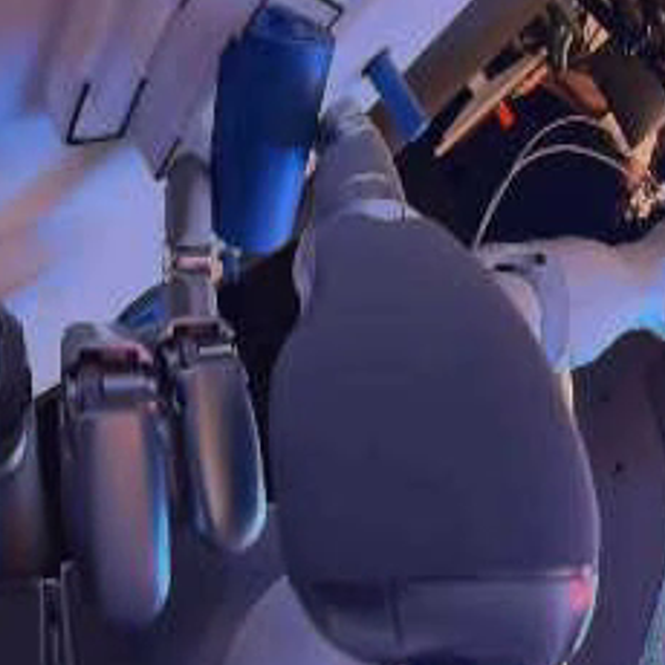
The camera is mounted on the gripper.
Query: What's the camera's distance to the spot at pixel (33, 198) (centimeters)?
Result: 9.9 cm
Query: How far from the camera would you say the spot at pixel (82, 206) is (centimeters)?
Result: 12.7 cm
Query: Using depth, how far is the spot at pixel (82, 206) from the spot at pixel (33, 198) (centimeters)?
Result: 2.8 cm
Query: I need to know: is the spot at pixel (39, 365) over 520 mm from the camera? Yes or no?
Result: no
